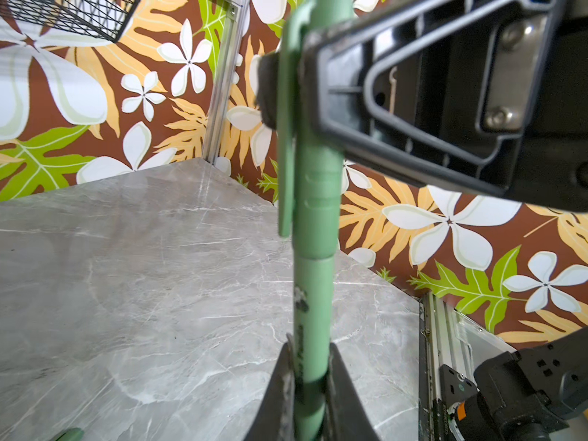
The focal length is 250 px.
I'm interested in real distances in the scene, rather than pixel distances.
Between pixel <242, 311> and pixel <372, 196>, the distance is 40cm.
From the look of it, pixel <242, 311> is 41cm from the camera.
The distance between the lens and pixel <135, 322> is 34cm.
In the comparison between pixel <372, 196> and pixel <478, 96>, the closer to the camera is pixel <478, 96>.
The nearer to the camera, of pixel <574, 228> and pixel <205, 343>, is pixel <205, 343>.
From the viewpoint of this photo, pixel <514, 64> is 7cm away.
